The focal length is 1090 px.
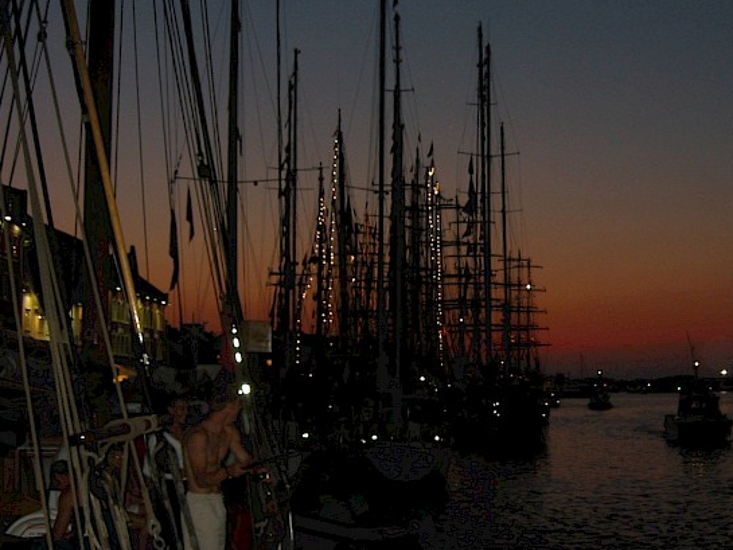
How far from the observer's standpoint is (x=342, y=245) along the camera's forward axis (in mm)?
49567

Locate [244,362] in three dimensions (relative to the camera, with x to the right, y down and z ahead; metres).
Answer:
(-1.74, 1.25, 15.54)

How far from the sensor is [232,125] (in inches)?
989

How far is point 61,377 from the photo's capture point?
7.03 metres

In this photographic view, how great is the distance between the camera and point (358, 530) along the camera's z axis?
84.3 feet

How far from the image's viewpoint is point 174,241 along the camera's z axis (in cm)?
1672

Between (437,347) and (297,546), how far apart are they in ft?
177

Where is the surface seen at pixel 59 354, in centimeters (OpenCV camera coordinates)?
(-198, 52, 713)

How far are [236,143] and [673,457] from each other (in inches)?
1804

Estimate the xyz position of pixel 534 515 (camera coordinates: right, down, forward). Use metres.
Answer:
(5.42, 7.77, 34.57)

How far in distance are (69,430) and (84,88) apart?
230 cm

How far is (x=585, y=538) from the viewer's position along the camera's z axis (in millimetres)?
29422

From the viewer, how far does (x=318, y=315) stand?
178 ft

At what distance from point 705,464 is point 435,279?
23574mm

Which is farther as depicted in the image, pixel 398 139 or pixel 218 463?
pixel 398 139

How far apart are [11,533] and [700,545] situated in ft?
70.9

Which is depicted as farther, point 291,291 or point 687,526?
point 291,291

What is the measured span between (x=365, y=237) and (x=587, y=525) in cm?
3188

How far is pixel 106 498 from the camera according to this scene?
752cm

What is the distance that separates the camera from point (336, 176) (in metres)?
57.9

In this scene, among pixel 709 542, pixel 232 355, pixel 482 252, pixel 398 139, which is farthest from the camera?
pixel 482 252

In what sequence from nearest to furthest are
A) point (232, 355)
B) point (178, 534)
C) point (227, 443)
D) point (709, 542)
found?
1. point (178, 534)
2. point (227, 443)
3. point (232, 355)
4. point (709, 542)

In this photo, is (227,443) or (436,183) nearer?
(227,443)
